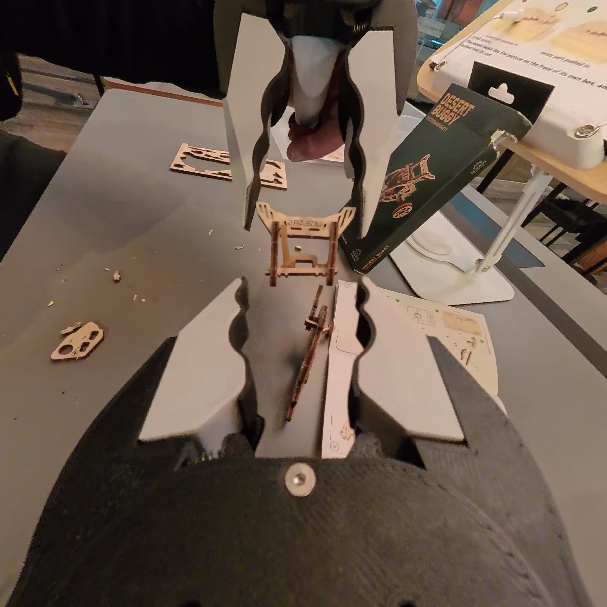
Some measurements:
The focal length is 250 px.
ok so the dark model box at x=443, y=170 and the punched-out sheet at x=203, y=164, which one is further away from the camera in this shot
punched-out sheet

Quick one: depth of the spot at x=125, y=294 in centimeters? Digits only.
21.9

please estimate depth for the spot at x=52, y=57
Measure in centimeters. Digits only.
20.6

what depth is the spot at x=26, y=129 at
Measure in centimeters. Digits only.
157.7

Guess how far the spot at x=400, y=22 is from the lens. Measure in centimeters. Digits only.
13.1

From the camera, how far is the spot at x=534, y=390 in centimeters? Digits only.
25.2

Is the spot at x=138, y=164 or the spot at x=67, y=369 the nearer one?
spot at x=67, y=369

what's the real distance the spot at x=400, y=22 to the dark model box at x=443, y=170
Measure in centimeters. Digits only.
13.1

